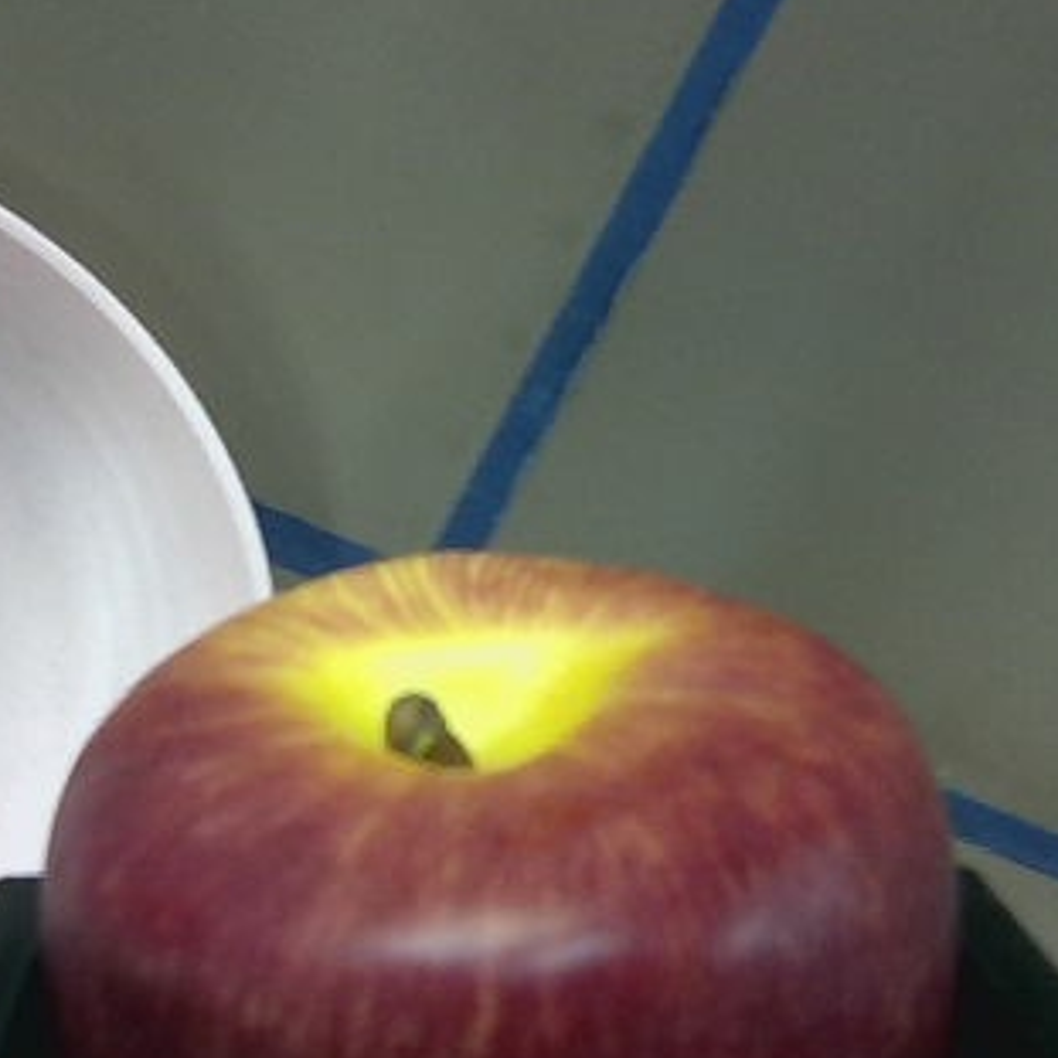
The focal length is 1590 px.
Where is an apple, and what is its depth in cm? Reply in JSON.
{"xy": [498, 896], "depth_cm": 10.6}
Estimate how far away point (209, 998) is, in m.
0.109
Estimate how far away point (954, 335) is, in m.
0.309
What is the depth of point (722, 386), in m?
0.302
